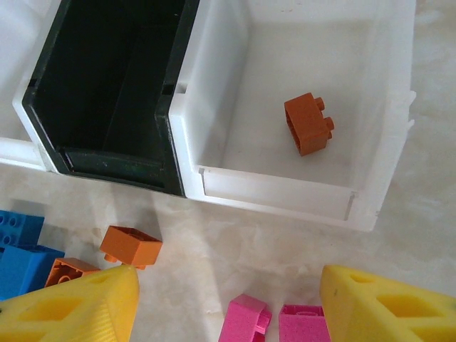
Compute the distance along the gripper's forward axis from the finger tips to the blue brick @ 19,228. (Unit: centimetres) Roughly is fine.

Roughly 13 centimetres.

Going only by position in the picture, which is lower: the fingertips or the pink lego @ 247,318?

In the picture, the pink lego @ 247,318 appears lower than the fingertips.

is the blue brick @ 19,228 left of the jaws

Yep.

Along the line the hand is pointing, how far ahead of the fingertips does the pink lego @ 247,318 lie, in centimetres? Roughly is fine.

Approximately 4 centimetres.

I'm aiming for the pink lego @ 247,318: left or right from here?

Right.

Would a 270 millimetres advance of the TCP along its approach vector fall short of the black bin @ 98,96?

Nope.

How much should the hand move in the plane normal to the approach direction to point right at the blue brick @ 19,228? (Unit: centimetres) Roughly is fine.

19 centimetres to the left, 8 centimetres down.

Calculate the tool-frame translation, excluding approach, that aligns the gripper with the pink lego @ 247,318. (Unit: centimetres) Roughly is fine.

1 centimetre to the right, 8 centimetres down.

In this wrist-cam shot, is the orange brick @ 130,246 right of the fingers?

Nope.

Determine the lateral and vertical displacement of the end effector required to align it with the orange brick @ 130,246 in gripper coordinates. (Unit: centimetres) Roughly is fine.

7 centimetres to the left, 6 centimetres down.

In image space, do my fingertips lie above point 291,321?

Yep.

